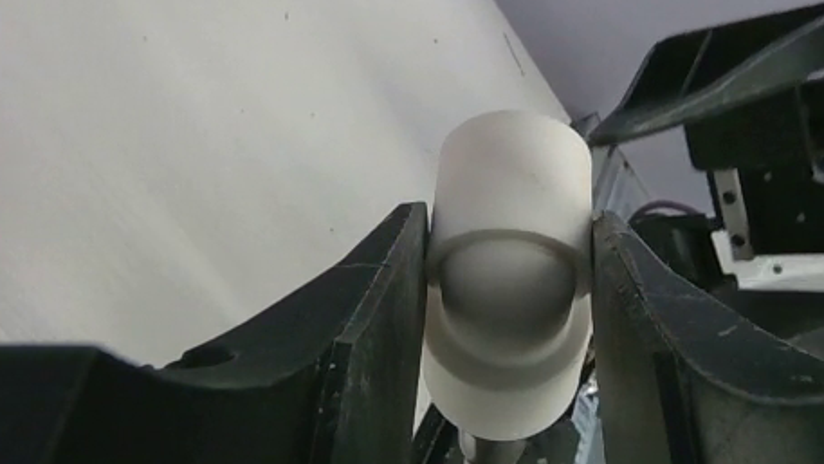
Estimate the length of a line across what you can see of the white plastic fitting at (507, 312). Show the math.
Real span: about 6.9 cm
Endpoints: (507, 112), (507, 439)
Span in pixels = 439 - 112 = 327 px
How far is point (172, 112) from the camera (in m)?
0.38
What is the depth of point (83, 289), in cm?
30.9
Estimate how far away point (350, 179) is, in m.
0.47
